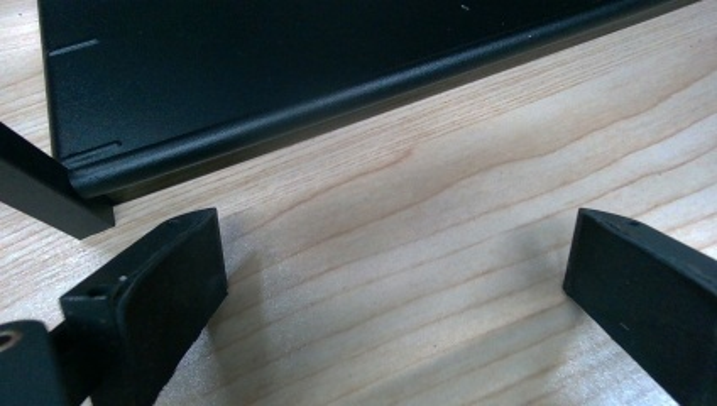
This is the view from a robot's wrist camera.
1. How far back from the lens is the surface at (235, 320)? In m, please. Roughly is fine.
Around 0.10 metres.
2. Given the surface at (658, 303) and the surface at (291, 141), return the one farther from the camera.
The surface at (291, 141).
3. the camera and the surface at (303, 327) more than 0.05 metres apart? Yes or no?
Yes.
